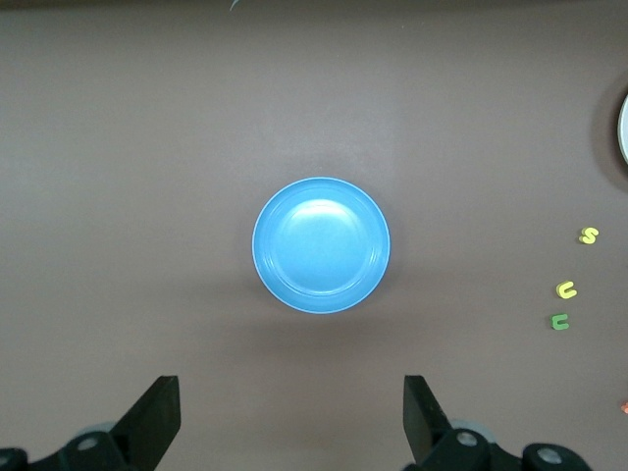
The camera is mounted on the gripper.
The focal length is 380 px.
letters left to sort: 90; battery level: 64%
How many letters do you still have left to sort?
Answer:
I have 90 letters left to sort.
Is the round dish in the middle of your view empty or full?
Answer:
Empty
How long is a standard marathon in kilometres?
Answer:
About 42.2 kilometres
How far in front of the tool tip does the blue plate near (321, 246) sit along the tool axis, ignoring sideways offset, in metres? Round it. Just the number.
Answer:
0.40
Gripper aimed at the blue plate near (321, 246), within 0.05 meters?
Answer:
yes
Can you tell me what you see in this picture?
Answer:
A blue plate sits on a plain greyish-brown surface, with a few small colourful letter shapes to the right, part of a pale round object at the right edge, and my two dark gripper fingers at the bottom.
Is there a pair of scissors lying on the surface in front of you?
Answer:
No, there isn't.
